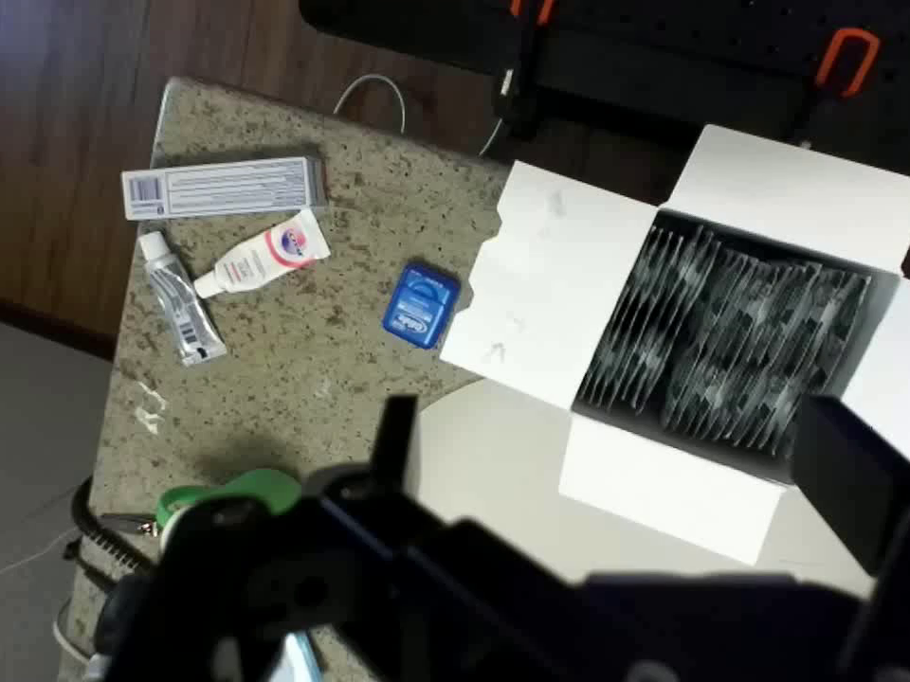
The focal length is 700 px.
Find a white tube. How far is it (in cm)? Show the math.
Position in the image: (281, 249)
Opposite edges: (195, 288), (320, 231)
Size in the image = sqrt((320 - 195)**2 + (288 - 231)**2) = 137 px
Actual size ~ 10.1 cm
Depth = focal length * actual size / size in the image = 700 * 10.1 / 137 = 51.6 cm
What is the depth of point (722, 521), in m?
0.307
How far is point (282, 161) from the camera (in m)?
0.456
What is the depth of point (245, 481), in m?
0.492
